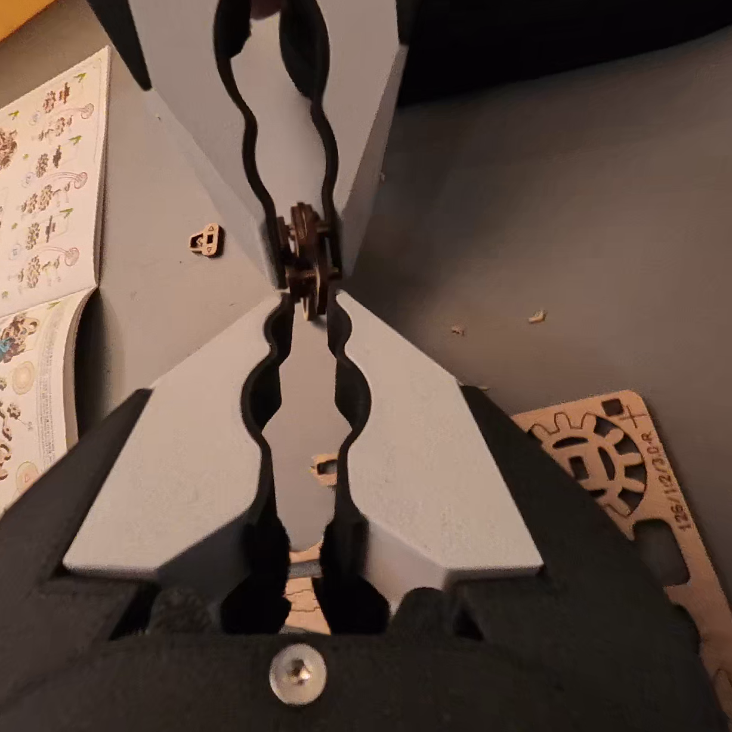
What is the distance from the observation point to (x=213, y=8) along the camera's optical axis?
0.11 m

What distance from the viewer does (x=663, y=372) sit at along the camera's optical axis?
140 mm

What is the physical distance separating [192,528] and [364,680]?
3.1 centimetres

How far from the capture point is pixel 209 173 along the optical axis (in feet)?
0.41

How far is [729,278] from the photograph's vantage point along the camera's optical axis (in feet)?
0.46

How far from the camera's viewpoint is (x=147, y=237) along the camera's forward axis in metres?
0.22

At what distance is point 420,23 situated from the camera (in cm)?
16.4

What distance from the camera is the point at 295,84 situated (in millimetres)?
204

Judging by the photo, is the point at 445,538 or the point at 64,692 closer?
the point at 64,692

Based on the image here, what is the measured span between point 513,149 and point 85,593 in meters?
0.17

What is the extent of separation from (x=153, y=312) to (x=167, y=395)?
0.13 meters

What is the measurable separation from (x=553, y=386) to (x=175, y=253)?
16.3cm

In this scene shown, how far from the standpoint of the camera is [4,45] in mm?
299

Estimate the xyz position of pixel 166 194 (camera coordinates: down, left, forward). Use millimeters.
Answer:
(-83, 96, 217)

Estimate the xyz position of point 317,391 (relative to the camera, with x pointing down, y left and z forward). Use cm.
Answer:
(0.9, 1.8, 17.2)
